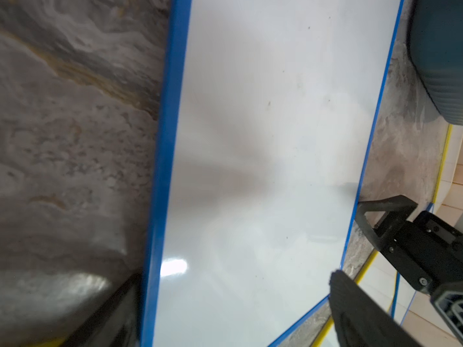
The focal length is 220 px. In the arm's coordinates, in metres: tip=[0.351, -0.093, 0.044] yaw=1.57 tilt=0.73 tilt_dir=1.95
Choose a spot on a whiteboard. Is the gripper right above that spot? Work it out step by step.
Whiteboard: pixel (269, 127)
Where the gripper would land: (207, 251)
Error right in the image ~ 0.036 m
Error up in the image ~ 0.059 m
Image right, in the arm's axes = (cos(yaw), sin(yaw)) = (cos(1.57), sin(1.57)) = (0.001, 1.000)
Image up, in the arm's axes = (-sin(yaw), cos(yaw)) = (-1.000, 0.001)
Move = error right * image right + error up * image up = 0.036 * (0.001, 1.000) + 0.059 * (-1.000, 0.001) = (-0.059, 0.036) m
Goal = tip + move = (0.351, -0.093) + (-0.059, 0.036) = (0.292, -0.057) m
Length of the move = sqrt((-0.059)**2 + 0.036**2) = 0.069 m
Lined up (within 0.02 m)? 0.069 >= 0.02, so no
